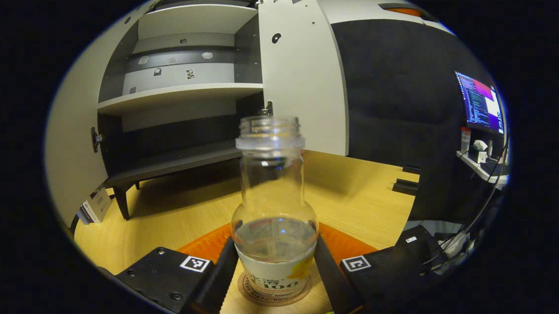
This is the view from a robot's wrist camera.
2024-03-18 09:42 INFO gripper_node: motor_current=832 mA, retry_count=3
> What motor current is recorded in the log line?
832 mA
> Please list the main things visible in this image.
Bottle, gripper, open cabinet, monitor, cables
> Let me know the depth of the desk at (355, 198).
About 0.356m.
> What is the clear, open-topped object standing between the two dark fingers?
A plastic bottle
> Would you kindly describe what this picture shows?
A fisheye view shows a clear, uncapped bottle between the fingers of a gripper, with an open cabinet behind it and a lit monitor to the right.
